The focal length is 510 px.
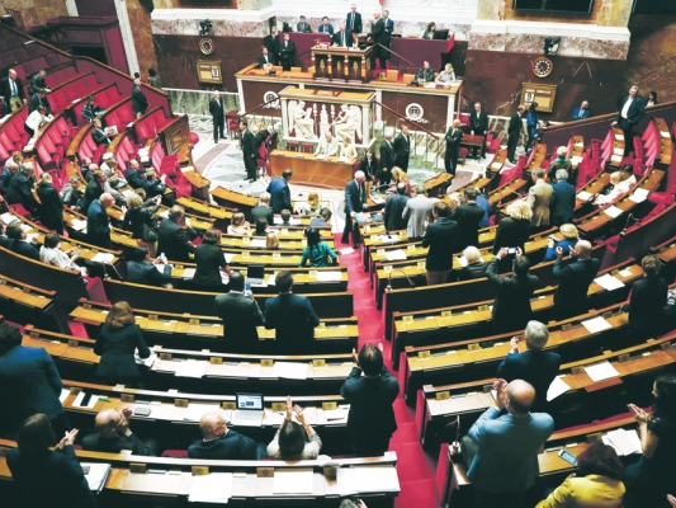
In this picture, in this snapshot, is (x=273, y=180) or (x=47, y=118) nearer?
(x=273, y=180)

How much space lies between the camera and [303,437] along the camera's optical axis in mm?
3299

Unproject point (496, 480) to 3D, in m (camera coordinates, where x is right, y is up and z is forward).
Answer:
(0.90, -1.29, 2.91)

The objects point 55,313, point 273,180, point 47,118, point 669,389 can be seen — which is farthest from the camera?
point 47,118

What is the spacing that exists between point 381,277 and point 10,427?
3671 millimetres

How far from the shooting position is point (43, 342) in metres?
4.53

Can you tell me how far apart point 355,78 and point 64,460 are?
1117 cm

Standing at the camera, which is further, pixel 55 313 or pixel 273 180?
pixel 273 180

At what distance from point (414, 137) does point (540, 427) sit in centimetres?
1047

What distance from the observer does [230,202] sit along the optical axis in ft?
29.3

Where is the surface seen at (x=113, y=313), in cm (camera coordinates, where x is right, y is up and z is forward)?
(-172, -45, 393)

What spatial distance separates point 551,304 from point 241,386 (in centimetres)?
302

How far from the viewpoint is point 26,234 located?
585 cm

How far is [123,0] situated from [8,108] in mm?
6394

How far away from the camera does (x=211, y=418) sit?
3235 mm

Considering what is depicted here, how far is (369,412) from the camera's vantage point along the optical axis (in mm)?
3371

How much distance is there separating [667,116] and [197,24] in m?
12.1

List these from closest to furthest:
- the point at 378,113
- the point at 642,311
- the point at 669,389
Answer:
the point at 669,389, the point at 642,311, the point at 378,113

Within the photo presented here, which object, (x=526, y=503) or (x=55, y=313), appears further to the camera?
(x=55, y=313)

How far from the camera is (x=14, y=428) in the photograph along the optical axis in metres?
3.94

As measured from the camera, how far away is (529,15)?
1218cm

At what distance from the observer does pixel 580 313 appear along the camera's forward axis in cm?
488

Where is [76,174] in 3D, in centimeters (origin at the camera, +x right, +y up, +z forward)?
(-434, 132, 851)
